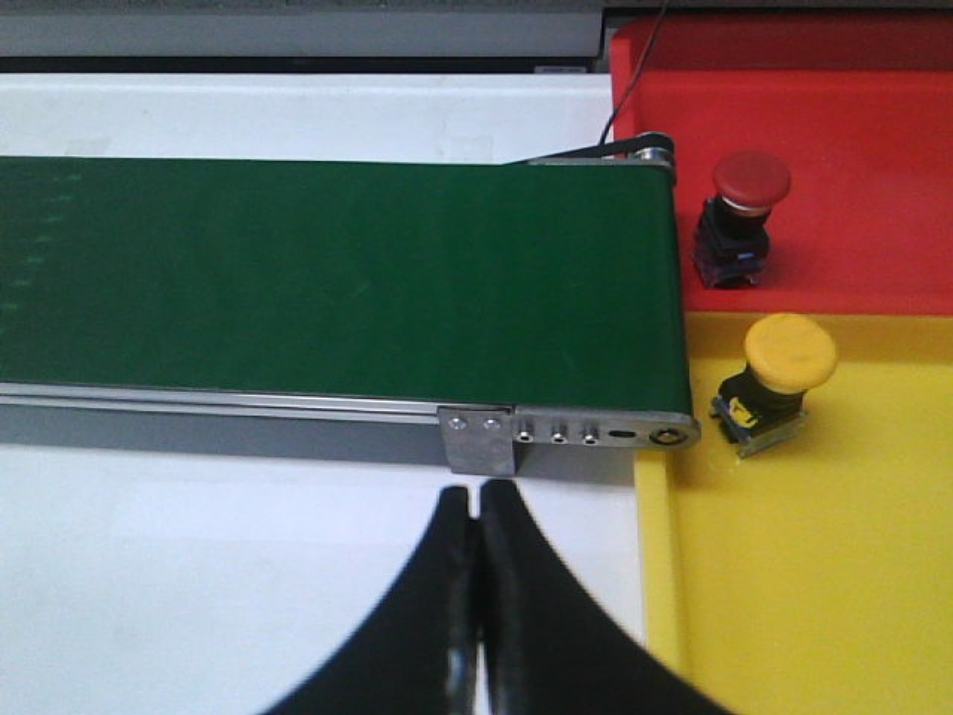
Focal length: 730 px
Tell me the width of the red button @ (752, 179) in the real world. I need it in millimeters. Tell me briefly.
The red button @ (752, 179) has a width of 37 mm.
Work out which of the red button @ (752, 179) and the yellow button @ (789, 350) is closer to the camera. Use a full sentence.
Comparing the red button @ (752, 179) and the yellow button @ (789, 350), the smaller distance from the camera belongs to the yellow button.
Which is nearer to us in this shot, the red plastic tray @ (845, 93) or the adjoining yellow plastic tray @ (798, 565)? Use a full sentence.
The nearer to the camera, of the red plastic tray @ (845, 93) and the adjoining yellow plastic tray @ (798, 565), is the adjoining yellow plastic tray.
